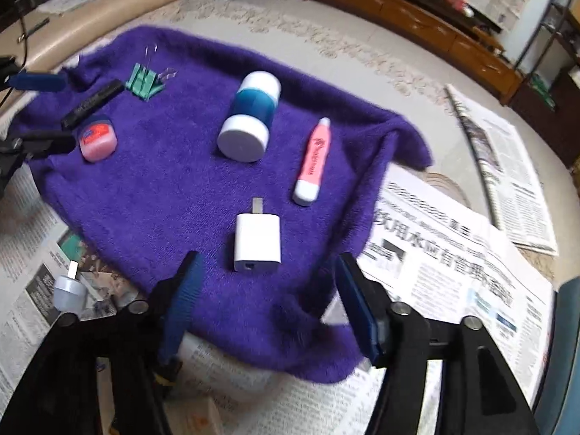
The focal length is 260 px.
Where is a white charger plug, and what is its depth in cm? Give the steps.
Pixel: (258, 230)
Opposite edges: (235, 234), (279, 234)
Span in pixels = 279 - 235 = 44 px
True span ≈ 2.5 cm
Distance from the camera = focal length * true span / span in pixels = 260 * 2.5 / 44 = 14.8 cm
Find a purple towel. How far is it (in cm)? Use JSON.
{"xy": [166, 196], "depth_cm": 17.9}
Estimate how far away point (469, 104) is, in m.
0.319
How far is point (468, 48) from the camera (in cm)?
120.3
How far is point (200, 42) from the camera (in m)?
0.247
